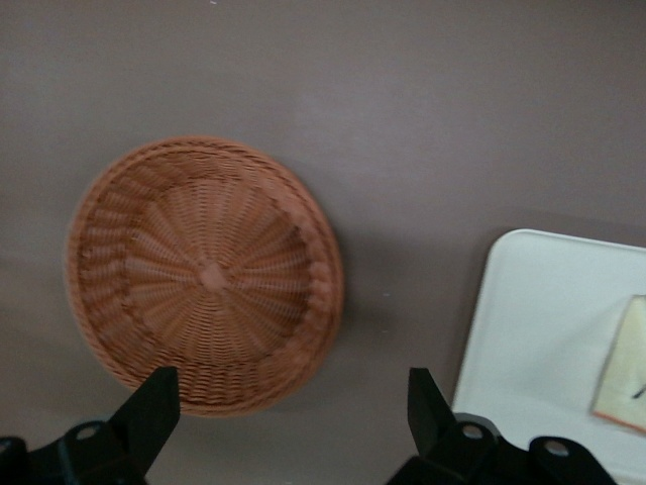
What is the distance between the camera and the basket at x=207, y=273? Use a full sentence.
Looking through the camera, the basket at x=207, y=273 is about 43.9 cm away.

Not the pixel distance, the real one: how far is the basket at x=207, y=273 from the point at x=624, y=366? Use a full sentence.
A straight line from the basket at x=207, y=273 to the point at x=624, y=366 would be 46.5 cm long.

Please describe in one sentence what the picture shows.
The picture shows a round reddish-brown wicker basket and, partly in view, a white tray holding a pale yellowish item, with the black fingers of a gripper at the lower edge.

Estimate the camera's range to the point at x=624, y=366. Use a full sentence.
The point at x=624, y=366 has a depth from the camera of 42.0 cm.

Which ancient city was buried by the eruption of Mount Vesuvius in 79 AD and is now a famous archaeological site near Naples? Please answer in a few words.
Pompeii

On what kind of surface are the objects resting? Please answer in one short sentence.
The objects are resting on a plain, greyish surface.

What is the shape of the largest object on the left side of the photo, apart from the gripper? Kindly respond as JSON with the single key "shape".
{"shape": "round"}

